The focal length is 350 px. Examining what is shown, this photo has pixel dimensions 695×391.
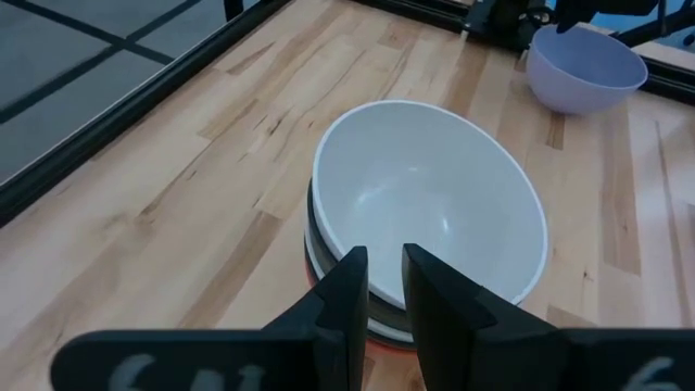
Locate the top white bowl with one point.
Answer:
(436, 217)

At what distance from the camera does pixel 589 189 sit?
1.385 feet

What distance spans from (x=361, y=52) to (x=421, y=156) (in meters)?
0.354

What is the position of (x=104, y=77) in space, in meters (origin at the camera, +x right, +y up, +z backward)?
(-1.213, 0.600, -1.718)

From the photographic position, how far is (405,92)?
500 millimetres

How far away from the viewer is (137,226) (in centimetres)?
33.6

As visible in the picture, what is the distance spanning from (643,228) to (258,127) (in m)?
0.462

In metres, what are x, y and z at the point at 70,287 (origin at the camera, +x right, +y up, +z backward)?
(-0.239, -0.075, -0.296)

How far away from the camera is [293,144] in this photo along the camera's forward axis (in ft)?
1.373

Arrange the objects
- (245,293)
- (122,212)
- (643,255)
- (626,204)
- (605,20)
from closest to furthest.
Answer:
1. (245,293)
2. (122,212)
3. (643,255)
4. (626,204)
5. (605,20)

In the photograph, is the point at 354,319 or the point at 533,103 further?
the point at 533,103

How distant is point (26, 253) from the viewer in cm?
30.9

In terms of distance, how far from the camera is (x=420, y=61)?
0.551 m

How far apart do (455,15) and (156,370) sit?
709mm

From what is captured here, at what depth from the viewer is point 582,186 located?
42.5 cm

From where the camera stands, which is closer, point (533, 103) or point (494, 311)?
point (494, 311)

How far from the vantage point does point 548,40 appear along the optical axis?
1.688 feet

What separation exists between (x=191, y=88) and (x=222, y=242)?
241 millimetres
